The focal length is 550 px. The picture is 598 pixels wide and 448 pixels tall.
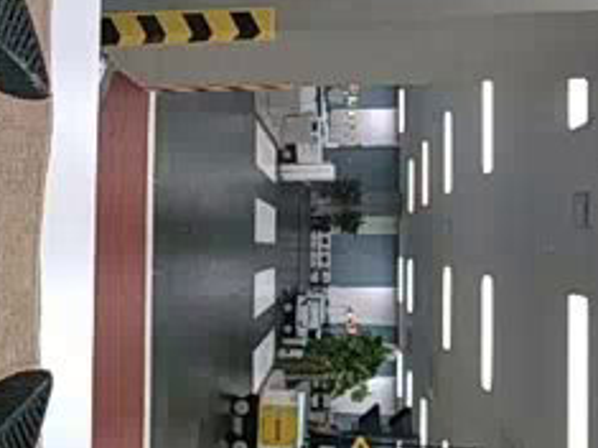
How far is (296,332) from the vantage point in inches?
368.02

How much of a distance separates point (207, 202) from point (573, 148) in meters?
2.737

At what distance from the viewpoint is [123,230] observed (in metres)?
2.746

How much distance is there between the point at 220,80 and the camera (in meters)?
2.712

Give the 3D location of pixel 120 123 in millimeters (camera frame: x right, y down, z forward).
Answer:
(-889, -502, 2712)

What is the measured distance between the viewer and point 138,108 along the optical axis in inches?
115.80

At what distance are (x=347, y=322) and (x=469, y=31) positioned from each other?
9.390m

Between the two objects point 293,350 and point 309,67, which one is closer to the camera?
point 309,67

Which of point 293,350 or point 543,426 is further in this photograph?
point 293,350

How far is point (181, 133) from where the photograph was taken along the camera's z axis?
12.158 feet

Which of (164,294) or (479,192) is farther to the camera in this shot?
(479,192)

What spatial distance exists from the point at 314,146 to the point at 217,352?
5.005 m

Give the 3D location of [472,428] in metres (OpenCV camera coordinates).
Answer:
(2.127, 2.531, 6.891)

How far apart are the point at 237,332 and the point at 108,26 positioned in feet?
12.848

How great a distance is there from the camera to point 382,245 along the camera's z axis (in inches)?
445.25

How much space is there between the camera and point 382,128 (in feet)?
36.849

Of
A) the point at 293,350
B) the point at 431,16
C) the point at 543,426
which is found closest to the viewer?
the point at 431,16

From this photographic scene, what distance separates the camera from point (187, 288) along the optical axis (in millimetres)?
3830

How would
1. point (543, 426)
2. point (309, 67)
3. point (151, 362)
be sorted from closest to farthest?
point (309, 67), point (151, 362), point (543, 426)

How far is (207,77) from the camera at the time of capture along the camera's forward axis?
268.1 centimetres

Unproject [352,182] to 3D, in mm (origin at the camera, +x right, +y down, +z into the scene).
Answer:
(1070, -855, 11366)

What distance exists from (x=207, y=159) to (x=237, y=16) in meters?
2.340

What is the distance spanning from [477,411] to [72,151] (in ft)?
22.738
